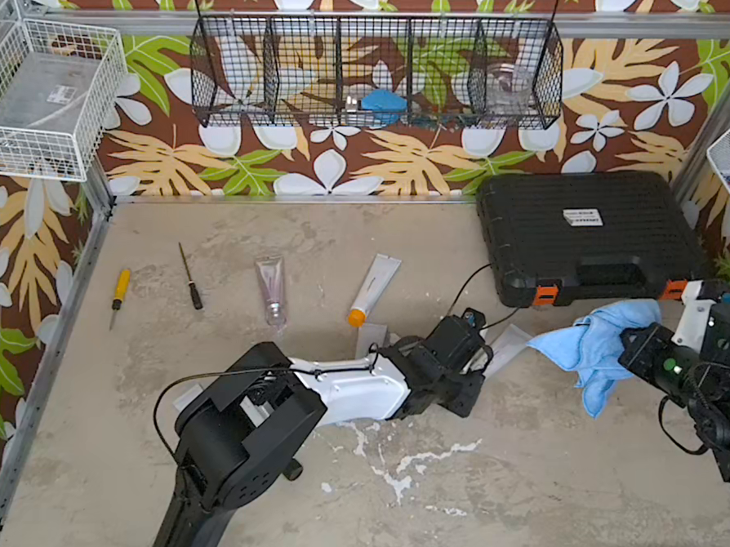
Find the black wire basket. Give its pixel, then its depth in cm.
(272, 61), 99.4 cm
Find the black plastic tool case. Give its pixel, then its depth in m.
(562, 237), 1.102 m
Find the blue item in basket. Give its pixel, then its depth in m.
(385, 104), 0.963 m
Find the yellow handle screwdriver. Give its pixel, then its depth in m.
(124, 278), 1.095 m
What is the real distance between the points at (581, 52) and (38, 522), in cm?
111.4
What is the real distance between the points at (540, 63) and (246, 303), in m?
0.65
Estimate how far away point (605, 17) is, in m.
0.96
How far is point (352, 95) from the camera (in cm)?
100.0
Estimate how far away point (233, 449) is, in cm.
52.4
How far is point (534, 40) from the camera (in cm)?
95.4
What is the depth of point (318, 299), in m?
1.08
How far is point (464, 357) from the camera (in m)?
0.77
